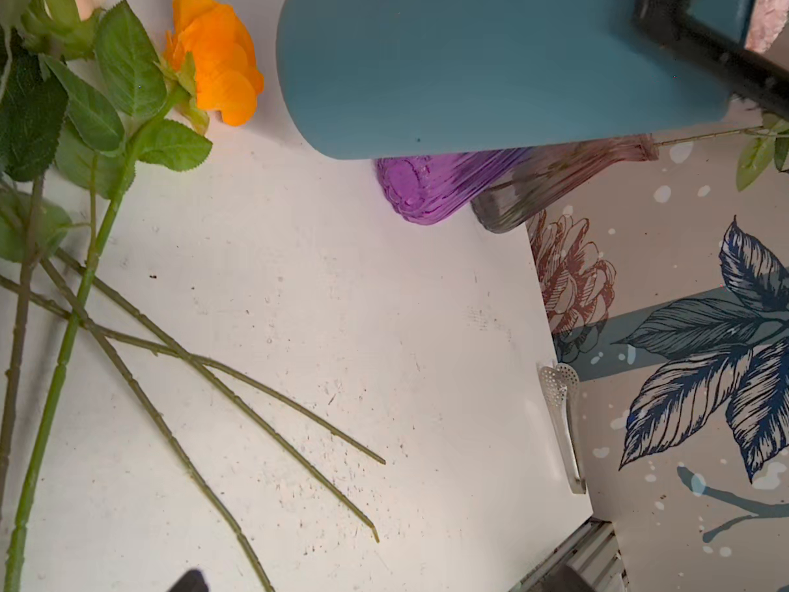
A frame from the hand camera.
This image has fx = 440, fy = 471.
Operator: Should the camera pan right to bring the orange rose located at x=211, y=35 to the centre of the shot?
1. no 2. yes
Robot: 1
Operator: To make the matte blue cylindrical vase's bounding box enclose the orange rose located at x=211, y=35 as well, do you extend it on the left or right side?
1. left 2. right
Robot: 1
